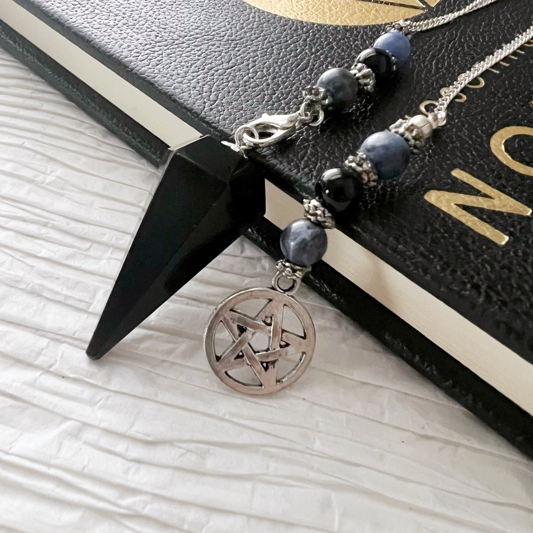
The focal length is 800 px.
1. How far off is the silver metal clasp loop near (280, 124) from whoever took this picture?
13.5 cm
2. How far back from the lens is point (113, 315)?
13.1 cm
3. Tell me the distance from the viewpoint to the silver pentacle charm near (259, 341).
13.7 cm
4. What is the depth value of the blue sodalite bead near (387, 153)?
12.8 cm
